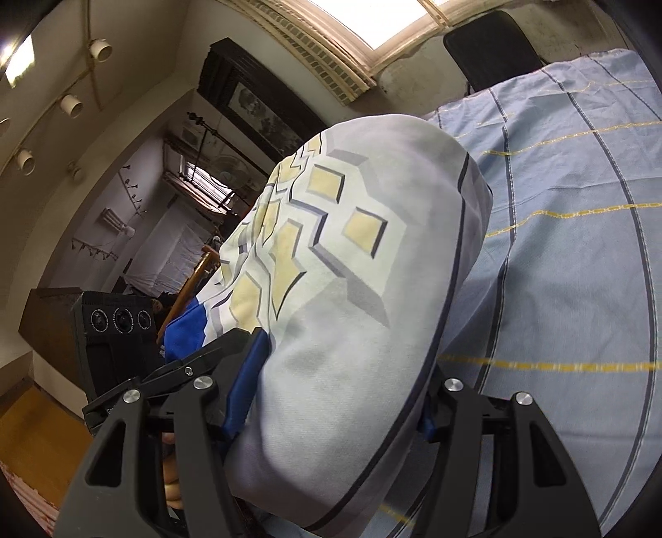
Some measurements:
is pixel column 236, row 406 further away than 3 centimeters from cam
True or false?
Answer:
true
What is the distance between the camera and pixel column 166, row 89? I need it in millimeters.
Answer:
1534 millimeters
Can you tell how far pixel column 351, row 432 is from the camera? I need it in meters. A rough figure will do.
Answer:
0.07 meters
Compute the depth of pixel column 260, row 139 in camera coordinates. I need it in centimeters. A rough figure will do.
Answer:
185 centimeters
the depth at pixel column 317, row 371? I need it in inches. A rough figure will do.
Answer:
3 inches
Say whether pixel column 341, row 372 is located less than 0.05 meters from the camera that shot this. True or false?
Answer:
false
